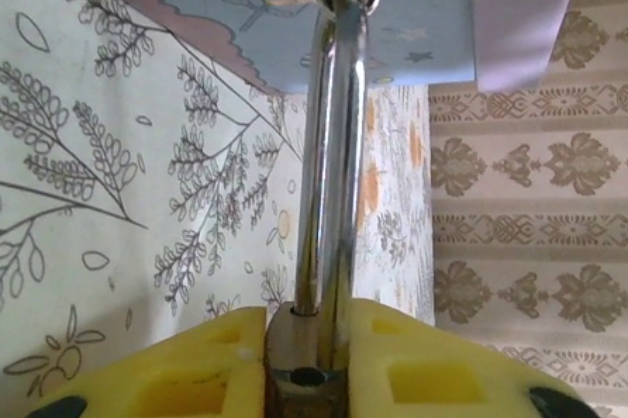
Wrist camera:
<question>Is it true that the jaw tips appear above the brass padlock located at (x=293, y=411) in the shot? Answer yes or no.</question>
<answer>yes</answer>
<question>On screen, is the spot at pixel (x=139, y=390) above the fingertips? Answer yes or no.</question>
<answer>no</answer>
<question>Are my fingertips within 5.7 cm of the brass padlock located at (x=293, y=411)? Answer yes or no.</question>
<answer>yes</answer>
